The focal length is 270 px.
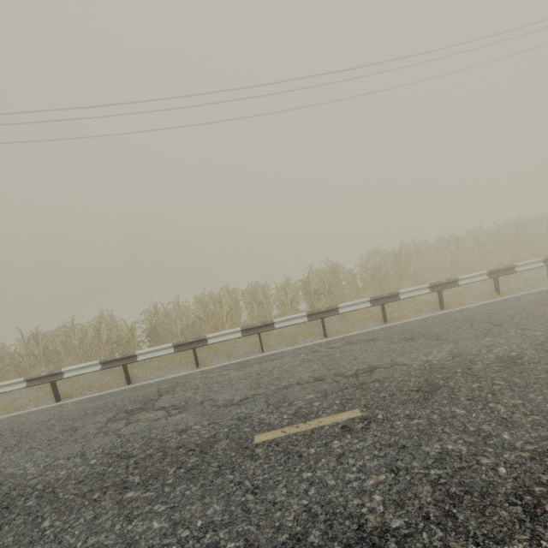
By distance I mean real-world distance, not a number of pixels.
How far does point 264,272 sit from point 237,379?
1328 inches

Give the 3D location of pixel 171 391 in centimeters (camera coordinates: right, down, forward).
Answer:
(-249, 287, 667)

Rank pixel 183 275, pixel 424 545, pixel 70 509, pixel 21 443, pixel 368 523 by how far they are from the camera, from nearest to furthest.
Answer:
pixel 424 545 → pixel 368 523 → pixel 70 509 → pixel 21 443 → pixel 183 275

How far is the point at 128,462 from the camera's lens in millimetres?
4391

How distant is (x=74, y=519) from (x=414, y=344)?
6.78 meters

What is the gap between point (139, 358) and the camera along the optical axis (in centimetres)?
782

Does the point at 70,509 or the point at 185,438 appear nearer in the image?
the point at 70,509

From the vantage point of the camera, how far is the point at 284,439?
419 cm

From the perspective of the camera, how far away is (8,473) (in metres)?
4.73

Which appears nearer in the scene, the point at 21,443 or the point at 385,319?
the point at 21,443

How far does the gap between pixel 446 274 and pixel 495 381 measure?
27.6 ft

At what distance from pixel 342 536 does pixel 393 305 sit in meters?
8.54

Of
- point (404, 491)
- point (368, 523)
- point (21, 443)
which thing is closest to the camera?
point (368, 523)

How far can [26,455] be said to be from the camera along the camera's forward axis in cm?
518

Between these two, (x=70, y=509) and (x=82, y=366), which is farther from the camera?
(x=82, y=366)

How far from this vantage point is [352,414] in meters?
4.44

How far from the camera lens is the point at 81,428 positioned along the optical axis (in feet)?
18.9

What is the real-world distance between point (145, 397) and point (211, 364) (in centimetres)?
212

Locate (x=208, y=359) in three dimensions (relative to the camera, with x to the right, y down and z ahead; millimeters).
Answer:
(-2133, 2774, 8922)

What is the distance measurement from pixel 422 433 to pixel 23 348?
1277 cm
